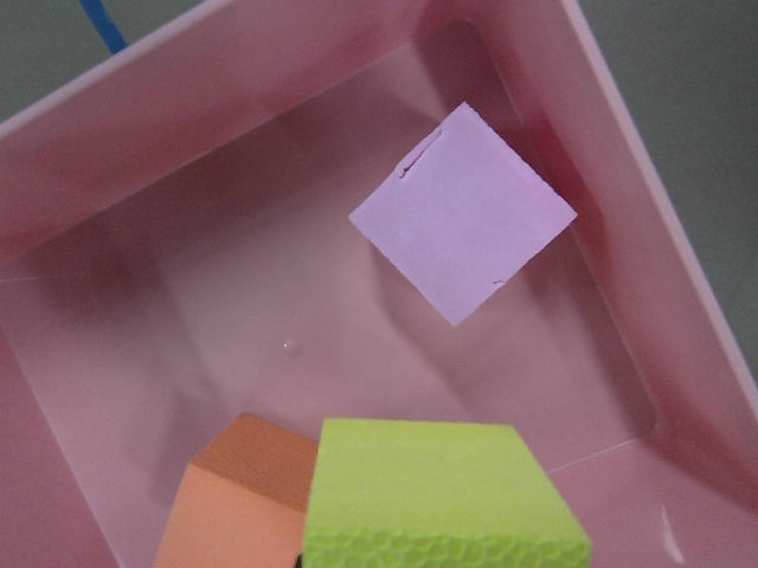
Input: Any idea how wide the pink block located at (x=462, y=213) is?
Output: Approximately 6.1 centimetres
